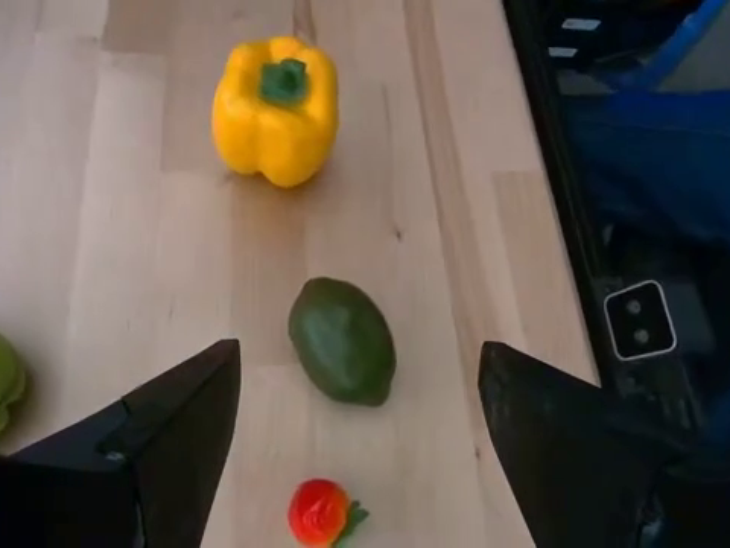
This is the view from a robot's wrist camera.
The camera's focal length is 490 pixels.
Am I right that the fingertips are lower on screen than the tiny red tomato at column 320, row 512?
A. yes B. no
B
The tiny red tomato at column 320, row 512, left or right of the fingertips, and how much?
0.8 centimetres left.
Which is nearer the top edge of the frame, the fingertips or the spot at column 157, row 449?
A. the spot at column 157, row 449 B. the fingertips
B
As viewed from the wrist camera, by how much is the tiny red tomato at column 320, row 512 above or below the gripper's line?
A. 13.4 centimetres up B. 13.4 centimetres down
B
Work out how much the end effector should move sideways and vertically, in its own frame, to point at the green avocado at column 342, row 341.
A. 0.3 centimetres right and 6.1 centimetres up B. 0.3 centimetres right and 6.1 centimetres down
B
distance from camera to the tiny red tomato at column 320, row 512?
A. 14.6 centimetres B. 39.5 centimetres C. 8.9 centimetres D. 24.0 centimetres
D
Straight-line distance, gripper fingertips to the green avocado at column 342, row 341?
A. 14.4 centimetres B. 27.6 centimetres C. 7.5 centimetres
A
